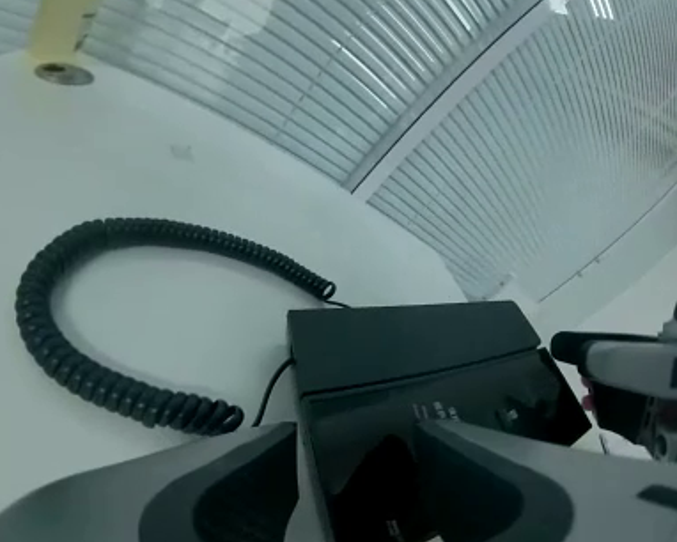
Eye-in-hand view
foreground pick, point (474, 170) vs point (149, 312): Point (149, 312)
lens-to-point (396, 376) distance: 9.8 cm
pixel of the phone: (415, 356)
